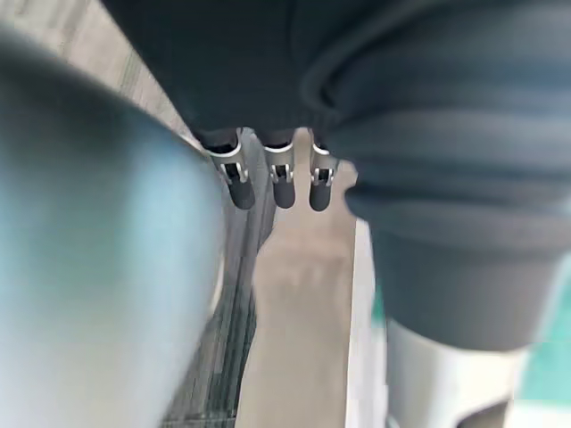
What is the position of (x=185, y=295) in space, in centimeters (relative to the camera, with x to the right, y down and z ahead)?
(-5.2, 3.5, 13.0)

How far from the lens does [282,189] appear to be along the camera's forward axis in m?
0.169

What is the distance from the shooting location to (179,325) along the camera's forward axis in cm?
12.9

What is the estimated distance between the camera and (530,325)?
0.060 meters

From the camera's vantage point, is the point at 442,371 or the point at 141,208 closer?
the point at 442,371

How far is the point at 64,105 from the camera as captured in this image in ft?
0.313

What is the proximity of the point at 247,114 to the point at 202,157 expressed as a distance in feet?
0.250

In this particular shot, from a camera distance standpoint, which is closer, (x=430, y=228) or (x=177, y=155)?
(x=430, y=228)

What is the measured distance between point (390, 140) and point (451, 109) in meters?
0.011

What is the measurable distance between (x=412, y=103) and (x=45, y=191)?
0.112 m

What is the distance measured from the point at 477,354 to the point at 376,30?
7.4cm

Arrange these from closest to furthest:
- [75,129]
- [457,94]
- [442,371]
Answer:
[457,94]
[442,371]
[75,129]

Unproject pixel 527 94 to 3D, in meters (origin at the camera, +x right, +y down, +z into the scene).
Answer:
(0.040, -0.022, 0.046)

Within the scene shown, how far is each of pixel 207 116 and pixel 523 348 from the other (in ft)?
0.333

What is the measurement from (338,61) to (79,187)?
3.85 inches

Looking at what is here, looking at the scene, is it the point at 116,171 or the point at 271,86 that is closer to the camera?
the point at 271,86

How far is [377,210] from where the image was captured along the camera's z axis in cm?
6.2

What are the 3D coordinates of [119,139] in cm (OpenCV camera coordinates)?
(-6.9, -3.3, 10.8)

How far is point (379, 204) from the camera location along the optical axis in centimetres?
6.1

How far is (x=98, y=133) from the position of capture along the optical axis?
0.103 metres

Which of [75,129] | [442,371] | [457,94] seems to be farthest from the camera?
[75,129]

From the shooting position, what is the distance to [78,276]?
9.6 centimetres

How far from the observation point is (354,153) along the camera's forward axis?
0.203 ft
